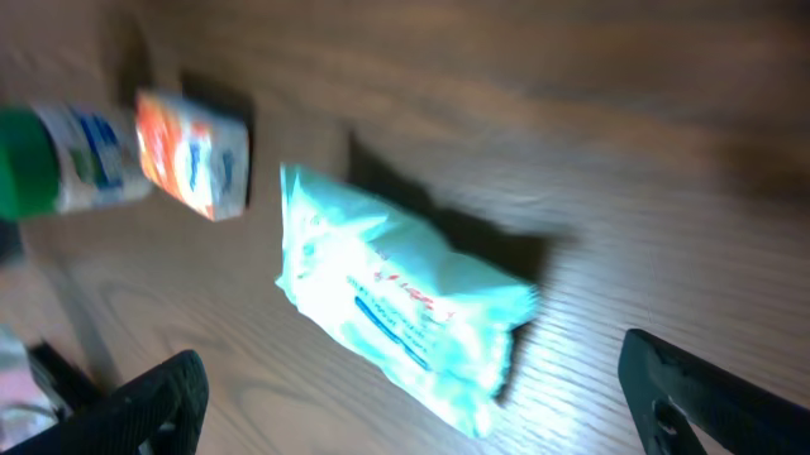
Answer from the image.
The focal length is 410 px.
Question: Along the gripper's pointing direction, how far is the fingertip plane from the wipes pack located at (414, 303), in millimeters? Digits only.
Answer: 58

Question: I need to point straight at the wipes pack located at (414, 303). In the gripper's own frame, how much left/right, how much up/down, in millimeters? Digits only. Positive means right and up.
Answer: [5, -21]

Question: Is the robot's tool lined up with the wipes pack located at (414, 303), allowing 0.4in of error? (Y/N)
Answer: N

